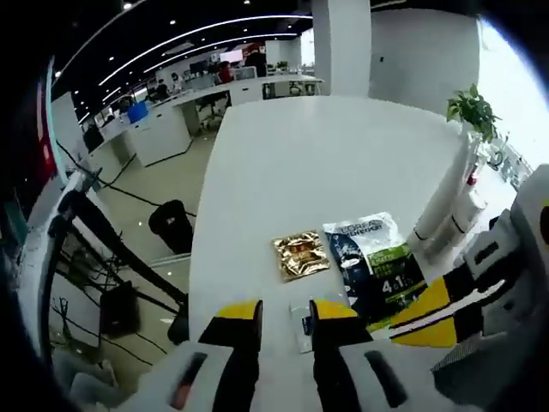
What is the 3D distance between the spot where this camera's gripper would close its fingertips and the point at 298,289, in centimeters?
9.1

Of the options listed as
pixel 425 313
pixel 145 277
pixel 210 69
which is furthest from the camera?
pixel 210 69

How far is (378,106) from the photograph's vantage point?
0.764 m

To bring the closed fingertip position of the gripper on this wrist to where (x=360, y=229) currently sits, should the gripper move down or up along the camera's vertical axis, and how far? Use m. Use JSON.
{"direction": "up", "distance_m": 0.032}

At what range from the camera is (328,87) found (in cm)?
214.8

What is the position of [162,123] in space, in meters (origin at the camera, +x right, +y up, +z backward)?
(-1.608, 1.249, -1.782)

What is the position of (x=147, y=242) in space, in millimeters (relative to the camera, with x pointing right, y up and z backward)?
(-1137, -216, -1205)

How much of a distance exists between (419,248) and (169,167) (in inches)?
100.76

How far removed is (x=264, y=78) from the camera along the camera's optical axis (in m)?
2.199

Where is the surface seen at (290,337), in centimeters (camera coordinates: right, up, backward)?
(0.8, -13.2, -16.6)

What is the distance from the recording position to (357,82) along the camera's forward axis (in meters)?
2.023

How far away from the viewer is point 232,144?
18.83 inches

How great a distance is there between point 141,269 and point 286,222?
1.323ft

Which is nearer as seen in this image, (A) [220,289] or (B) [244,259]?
(A) [220,289]

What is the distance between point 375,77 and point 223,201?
3686mm

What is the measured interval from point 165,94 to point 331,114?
503.1 centimetres

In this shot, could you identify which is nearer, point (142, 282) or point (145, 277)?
point (145, 277)

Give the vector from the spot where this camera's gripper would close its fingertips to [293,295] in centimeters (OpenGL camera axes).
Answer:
(1.5, -4.3, -7.6)

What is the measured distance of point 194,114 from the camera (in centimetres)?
246.3

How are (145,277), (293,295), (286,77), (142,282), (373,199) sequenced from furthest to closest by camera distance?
1. (286,77)
2. (142,282)
3. (145,277)
4. (373,199)
5. (293,295)

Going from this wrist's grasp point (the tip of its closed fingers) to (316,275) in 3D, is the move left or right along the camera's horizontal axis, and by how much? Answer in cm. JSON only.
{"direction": "right", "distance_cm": 4.5}

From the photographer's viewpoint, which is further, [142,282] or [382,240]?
[142,282]

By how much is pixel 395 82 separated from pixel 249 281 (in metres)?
3.451

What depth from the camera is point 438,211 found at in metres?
0.155

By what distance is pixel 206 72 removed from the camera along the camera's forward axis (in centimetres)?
307.2

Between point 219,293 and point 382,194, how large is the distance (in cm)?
31.5

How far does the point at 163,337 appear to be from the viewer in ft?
2.357
